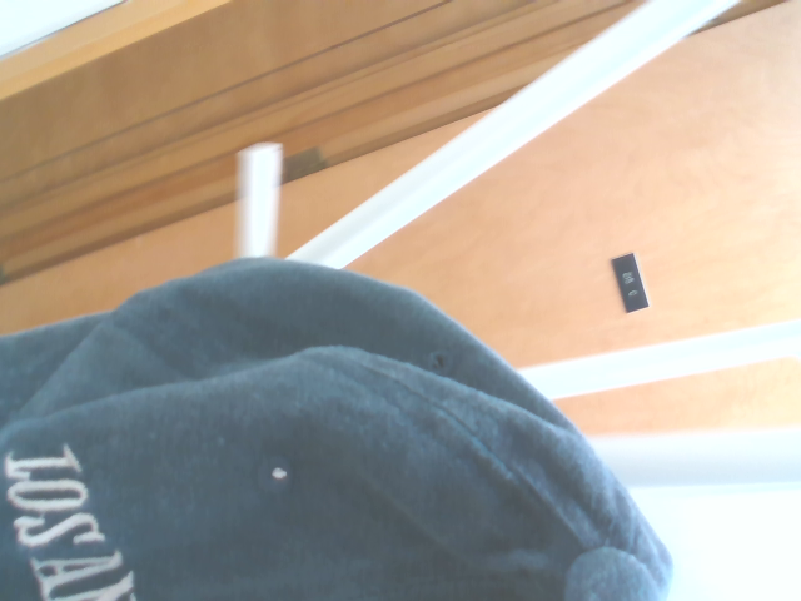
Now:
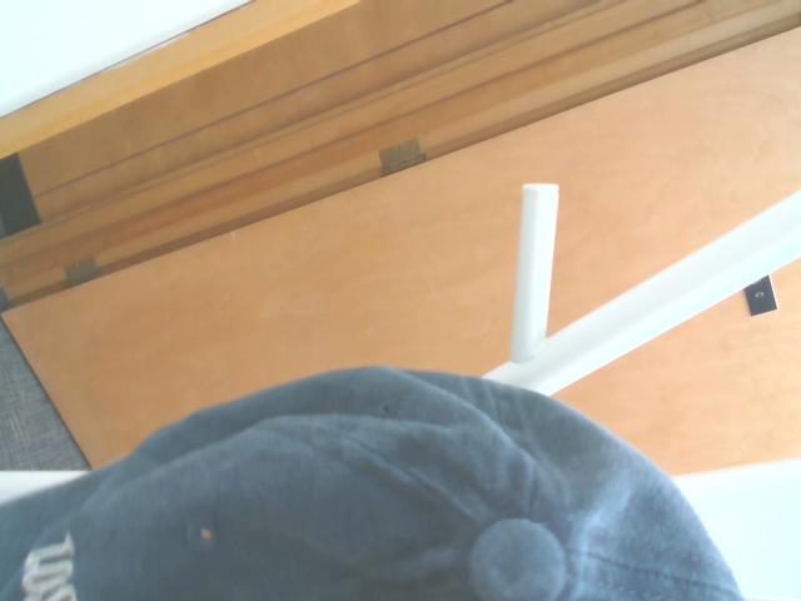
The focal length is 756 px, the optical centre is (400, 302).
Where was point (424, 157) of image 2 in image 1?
[325, 164]
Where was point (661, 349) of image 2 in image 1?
[548, 345]
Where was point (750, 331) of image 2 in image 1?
[626, 327]
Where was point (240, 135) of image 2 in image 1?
[148, 142]
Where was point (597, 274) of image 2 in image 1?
[488, 275]
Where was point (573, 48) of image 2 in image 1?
[460, 65]
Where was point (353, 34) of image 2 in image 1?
[256, 47]
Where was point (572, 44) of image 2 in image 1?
[459, 61]
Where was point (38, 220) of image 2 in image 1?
out of view
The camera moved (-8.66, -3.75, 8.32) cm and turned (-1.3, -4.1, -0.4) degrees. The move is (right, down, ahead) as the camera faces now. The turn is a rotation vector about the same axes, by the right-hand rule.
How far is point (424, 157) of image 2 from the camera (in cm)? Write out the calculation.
Match in image 1: (325, 164)
Lens distortion: small
With the camera's turn undone = (325, 164) rotated by (1.3, 4.1, 0.4) degrees = (380, 147)
Disparity in x = 380 − 424 = -44 px
Pixels from centre = 380 − 400 = -20 px
Depth = (focal length × move right − pixels from centre × move ahead) ÷ disparity = (756 × (-8.66) − (-20) × 8.32) ÷ (-44) = (-6546.96 − (-166.4)) ÷ (-44) = -6380.56 ÷ (-44) = 145.0 cm
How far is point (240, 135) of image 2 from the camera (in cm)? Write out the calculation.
Match in image 1: (148, 142)
Lens distortion: small
With the camera's turn undone = (148, 142) rotated by (1.3, 4.1, 0.4) degrees = (207, 126)
Disparity in x = 207 − 240 = -33 px
Pixels from centre = 207 − 400 = -193 px
Depth = (focal length × move right − pixels from centre × move ahead) ÷ disparity = (756 × (-8.66) − (-193) × 8.32) ÷ (-33) = (-6546.96 − (-1605.76)) ÷ (-33) = -4941.2 ÷ (-33) = 149.7 cm
